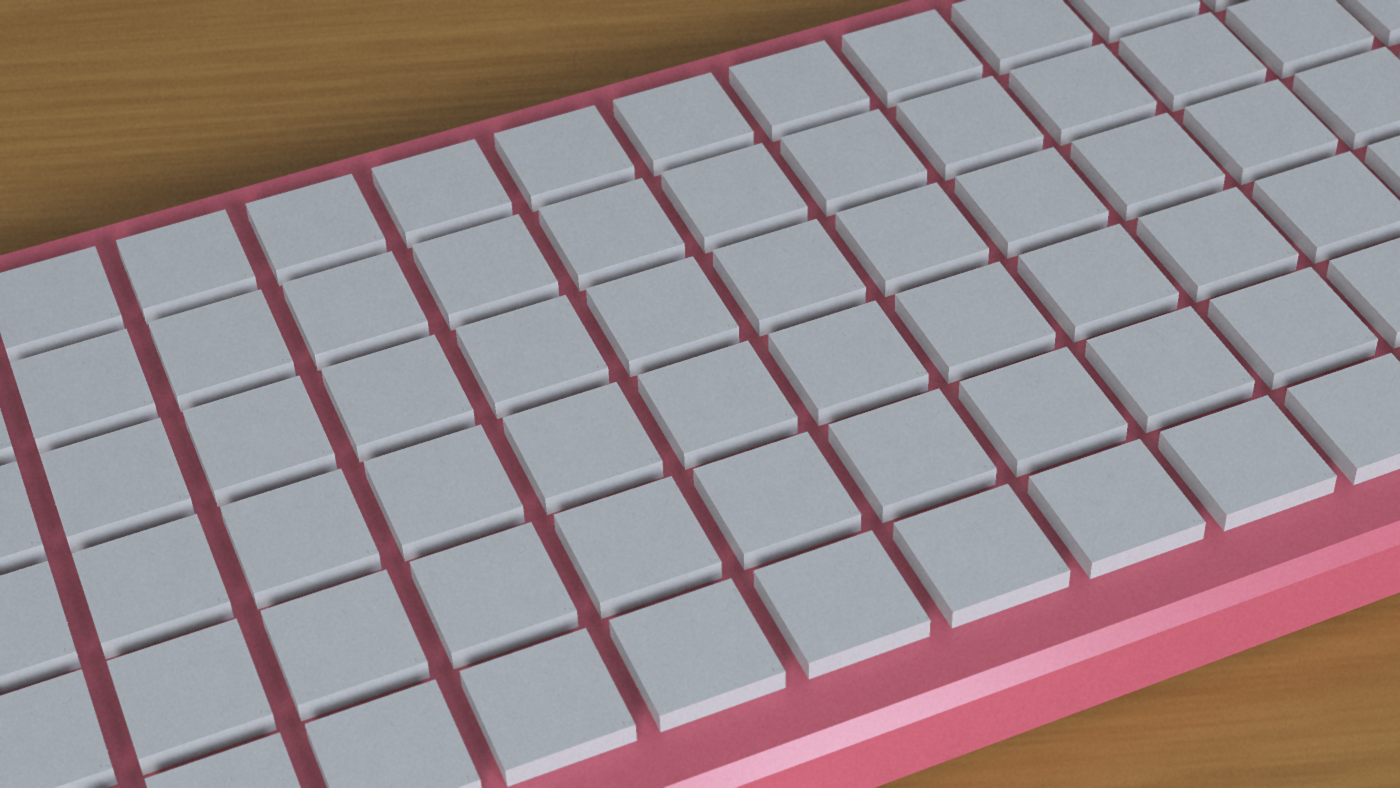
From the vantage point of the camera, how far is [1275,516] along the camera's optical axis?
1.003ft

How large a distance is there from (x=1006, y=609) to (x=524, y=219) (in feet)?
0.322

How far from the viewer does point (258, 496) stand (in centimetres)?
31.0

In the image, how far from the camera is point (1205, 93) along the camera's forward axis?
365 millimetres

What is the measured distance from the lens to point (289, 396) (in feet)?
1.059

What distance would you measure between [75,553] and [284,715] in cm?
3.7

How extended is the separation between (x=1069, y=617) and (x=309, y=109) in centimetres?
16.4

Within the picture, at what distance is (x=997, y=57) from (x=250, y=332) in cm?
12.1

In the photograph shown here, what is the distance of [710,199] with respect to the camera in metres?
0.349

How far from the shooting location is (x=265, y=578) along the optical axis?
0.983ft

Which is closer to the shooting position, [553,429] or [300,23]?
[553,429]

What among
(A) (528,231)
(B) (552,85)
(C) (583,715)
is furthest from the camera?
(B) (552,85)

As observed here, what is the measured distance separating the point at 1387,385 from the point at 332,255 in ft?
0.475

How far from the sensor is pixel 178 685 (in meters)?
0.288

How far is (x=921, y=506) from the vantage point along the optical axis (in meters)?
0.308

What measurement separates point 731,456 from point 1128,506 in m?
0.050

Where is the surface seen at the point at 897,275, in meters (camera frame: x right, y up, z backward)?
(0.027, 0.016, -0.336)

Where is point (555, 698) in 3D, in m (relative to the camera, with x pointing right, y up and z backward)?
(-0.017, -0.036, -0.285)

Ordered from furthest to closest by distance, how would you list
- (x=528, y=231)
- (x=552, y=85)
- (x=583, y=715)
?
1. (x=552, y=85)
2. (x=528, y=231)
3. (x=583, y=715)

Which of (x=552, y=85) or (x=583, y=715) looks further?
(x=552, y=85)

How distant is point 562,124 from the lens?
36.3 centimetres

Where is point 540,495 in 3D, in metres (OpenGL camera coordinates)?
(-0.020, -0.013, -0.310)
